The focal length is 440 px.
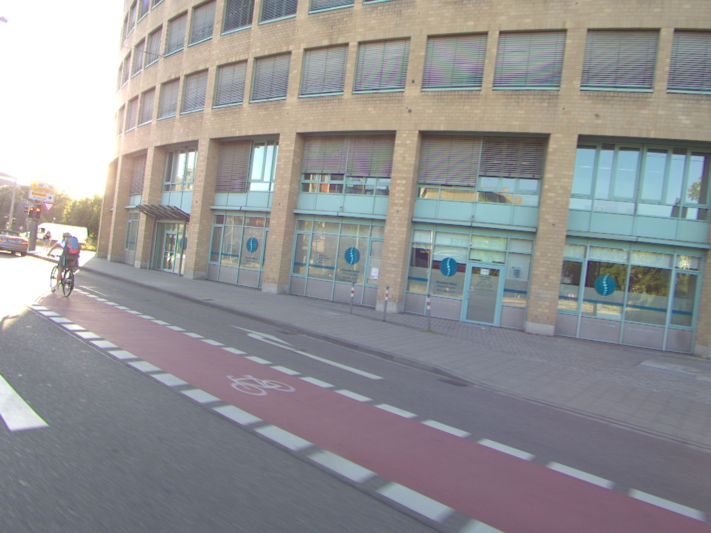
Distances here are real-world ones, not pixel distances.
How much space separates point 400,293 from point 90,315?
33.8 feet

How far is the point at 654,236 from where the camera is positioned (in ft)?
48.8

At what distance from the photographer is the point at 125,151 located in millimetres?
28761

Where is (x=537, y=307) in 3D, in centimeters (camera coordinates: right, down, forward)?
(627, 137, 1497)

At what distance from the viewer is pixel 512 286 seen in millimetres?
16013

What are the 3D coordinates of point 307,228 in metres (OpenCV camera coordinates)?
(-2.18, -1.63, 20.06)

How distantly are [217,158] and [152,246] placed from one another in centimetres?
674

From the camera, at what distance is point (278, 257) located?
1906cm

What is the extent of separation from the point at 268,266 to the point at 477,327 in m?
9.24

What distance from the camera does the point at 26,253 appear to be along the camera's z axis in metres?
26.5

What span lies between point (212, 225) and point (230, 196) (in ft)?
5.87

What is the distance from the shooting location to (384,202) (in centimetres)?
1785

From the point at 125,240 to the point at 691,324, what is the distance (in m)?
30.9

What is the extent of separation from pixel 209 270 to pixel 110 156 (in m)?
16.8

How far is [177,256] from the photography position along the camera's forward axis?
2428cm

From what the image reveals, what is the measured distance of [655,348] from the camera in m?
14.7

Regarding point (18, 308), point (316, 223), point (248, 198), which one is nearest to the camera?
point (18, 308)

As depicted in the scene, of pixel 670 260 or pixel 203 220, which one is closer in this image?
pixel 670 260

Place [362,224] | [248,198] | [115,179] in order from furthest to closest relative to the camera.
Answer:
[115,179]
[248,198]
[362,224]

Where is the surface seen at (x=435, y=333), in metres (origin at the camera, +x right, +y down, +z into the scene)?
(2.26, 1.81, 12.24)

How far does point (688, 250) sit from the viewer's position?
48.1ft

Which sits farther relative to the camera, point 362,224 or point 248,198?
point 248,198
